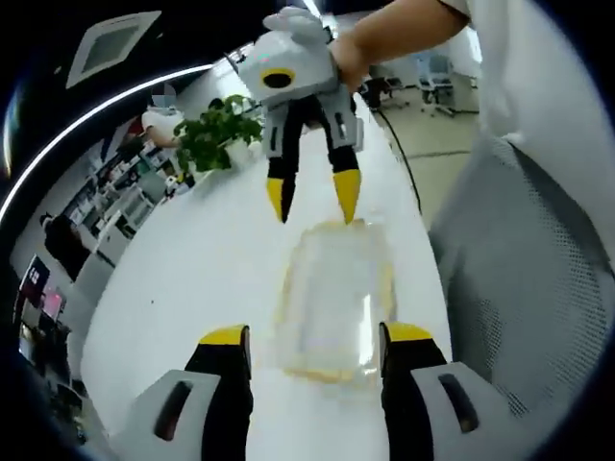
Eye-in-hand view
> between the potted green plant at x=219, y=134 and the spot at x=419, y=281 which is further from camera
From the camera's viewpoint, the farther of the potted green plant at x=219, y=134 and the spot at x=419, y=281 is the potted green plant at x=219, y=134.
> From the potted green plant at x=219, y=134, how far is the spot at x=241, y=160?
The straight-line distance between the potted green plant at x=219, y=134 and the spot at x=241, y=160 is 127 mm.
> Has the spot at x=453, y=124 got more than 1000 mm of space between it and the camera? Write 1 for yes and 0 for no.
1
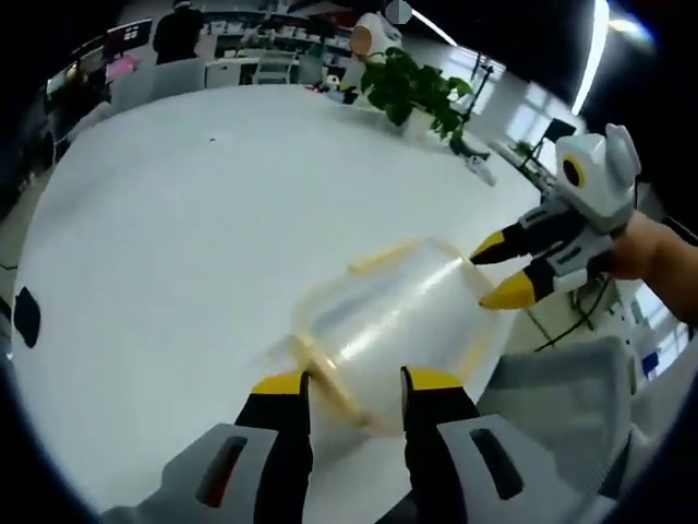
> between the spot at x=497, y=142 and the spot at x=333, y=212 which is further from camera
From the camera's viewpoint, the farther of the spot at x=497, y=142 and the spot at x=333, y=212 is the spot at x=497, y=142.
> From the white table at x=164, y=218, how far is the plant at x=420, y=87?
The straight-line distance between the white table at x=164, y=218 and the plant at x=420, y=87 is 679 mm.
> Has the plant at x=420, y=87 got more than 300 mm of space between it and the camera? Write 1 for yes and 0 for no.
1
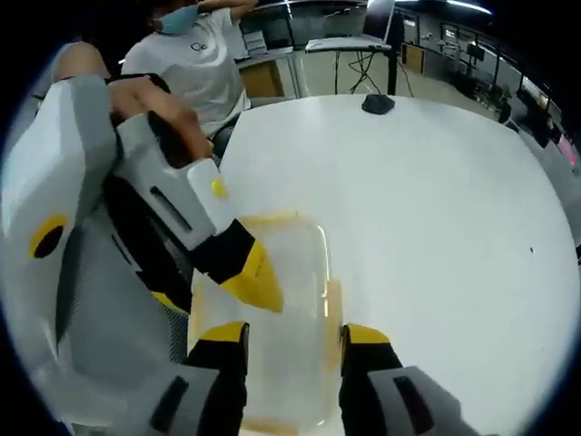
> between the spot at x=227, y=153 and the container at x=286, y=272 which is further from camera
From the camera's viewpoint, the farther of the spot at x=227, y=153 and the container at x=286, y=272 is the spot at x=227, y=153.
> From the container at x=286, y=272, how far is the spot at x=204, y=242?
The straight-line distance between the container at x=286, y=272 and the spot at x=204, y=242 is 144 mm.
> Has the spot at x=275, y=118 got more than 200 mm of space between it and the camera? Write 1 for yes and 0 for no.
1
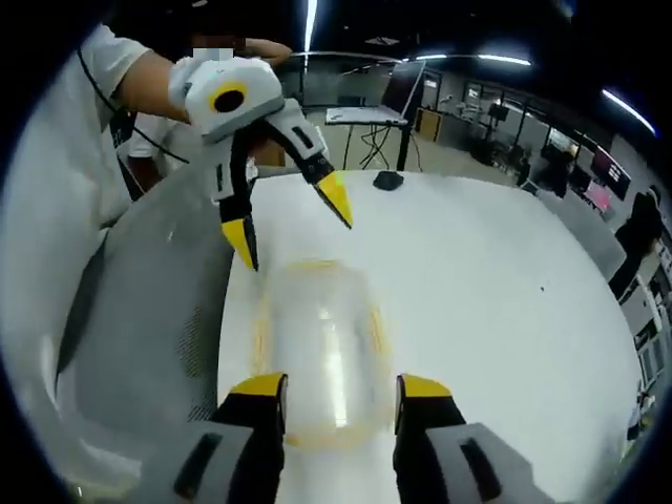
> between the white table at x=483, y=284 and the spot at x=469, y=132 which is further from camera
From the camera's viewpoint, the farther of the white table at x=483, y=284 and the spot at x=469, y=132 is the spot at x=469, y=132.
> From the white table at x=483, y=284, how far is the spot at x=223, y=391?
The straight-line distance between the white table at x=483, y=284 and the spot at x=223, y=391 is 419 mm.
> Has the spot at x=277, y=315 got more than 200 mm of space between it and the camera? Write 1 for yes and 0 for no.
1
